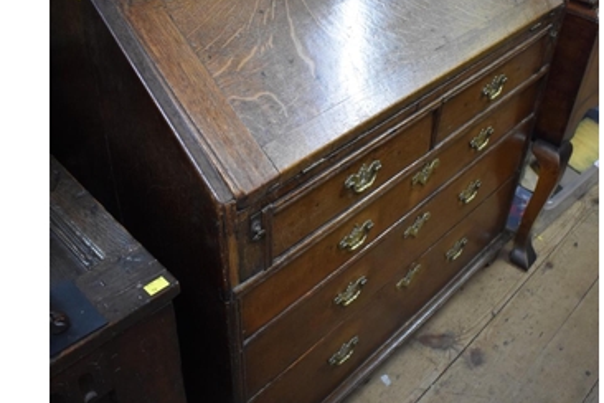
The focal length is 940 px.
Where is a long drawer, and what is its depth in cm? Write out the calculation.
Position in the image: (377, 215)
Edges: (241, 317), (535, 93)
Size in pixels = √((535 − 241)² + (317 − 93)²) = 370 px
Actual size ≈ 69.2 cm
Distance = focal length × actual size / size in pixels = 940 × 69.2 / 370 = 175.8 cm
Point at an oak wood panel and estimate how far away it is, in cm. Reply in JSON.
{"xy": [352, 35], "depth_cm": 166.1}
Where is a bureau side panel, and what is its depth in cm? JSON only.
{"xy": [151, 205], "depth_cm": 158.9}
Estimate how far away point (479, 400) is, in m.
2.178
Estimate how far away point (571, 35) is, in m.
2.132
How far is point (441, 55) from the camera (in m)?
1.736
